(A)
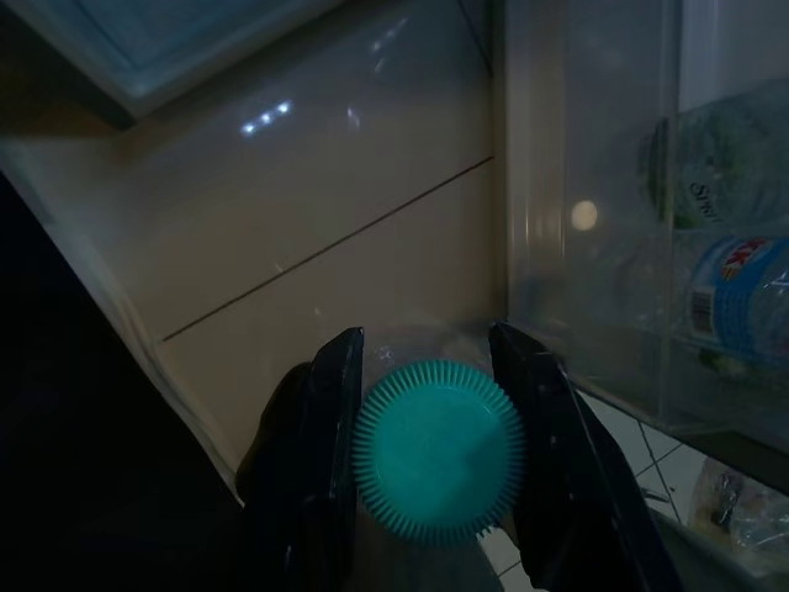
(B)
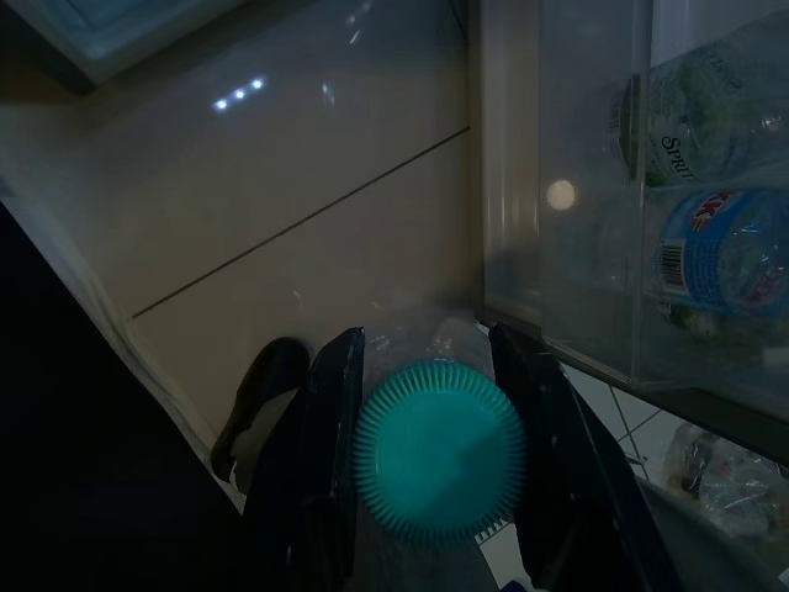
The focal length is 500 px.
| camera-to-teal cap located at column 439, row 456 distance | 7.9 centimeters |
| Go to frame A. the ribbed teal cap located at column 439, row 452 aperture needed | 2.7 centimeters |
